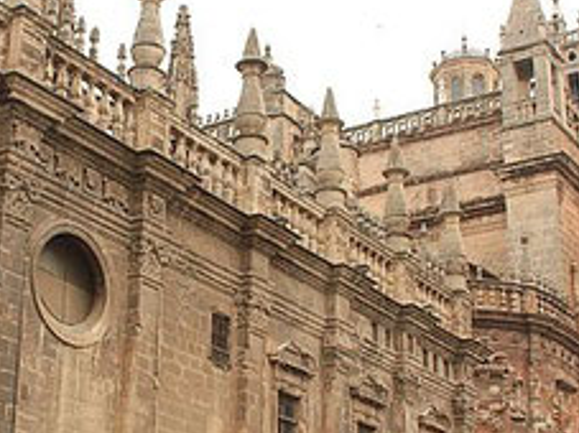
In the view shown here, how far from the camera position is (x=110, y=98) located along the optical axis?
19.4 metres

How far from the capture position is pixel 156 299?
758 inches

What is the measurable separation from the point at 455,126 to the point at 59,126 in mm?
26307

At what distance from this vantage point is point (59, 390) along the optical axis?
17.4 meters

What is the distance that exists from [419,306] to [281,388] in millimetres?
5645

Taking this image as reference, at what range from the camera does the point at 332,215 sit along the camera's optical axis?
24458 millimetres

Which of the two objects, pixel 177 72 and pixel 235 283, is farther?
pixel 177 72

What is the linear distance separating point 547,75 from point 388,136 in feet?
20.8

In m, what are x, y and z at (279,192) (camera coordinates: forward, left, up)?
(23.13, 0.19, 0.43)

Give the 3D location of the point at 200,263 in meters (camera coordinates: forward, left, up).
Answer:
(20.53, 1.45, -0.76)

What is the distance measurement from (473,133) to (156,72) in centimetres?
2356

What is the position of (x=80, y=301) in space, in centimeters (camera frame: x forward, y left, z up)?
(1844, 306, -125)

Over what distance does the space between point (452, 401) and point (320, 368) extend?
233 inches

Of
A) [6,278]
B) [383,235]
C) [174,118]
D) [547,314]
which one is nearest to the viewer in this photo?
[6,278]

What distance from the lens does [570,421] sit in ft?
124

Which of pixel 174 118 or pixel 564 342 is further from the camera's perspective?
pixel 564 342

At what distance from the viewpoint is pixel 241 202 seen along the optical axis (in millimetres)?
21899

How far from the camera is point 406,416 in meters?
25.6

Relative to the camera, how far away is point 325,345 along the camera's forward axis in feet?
76.9

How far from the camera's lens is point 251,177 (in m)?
22.0

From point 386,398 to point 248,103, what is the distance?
21.9 feet

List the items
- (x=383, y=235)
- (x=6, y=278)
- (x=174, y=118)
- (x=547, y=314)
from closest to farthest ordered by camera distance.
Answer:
1. (x=6, y=278)
2. (x=174, y=118)
3. (x=383, y=235)
4. (x=547, y=314)

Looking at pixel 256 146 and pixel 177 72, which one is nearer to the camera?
pixel 256 146
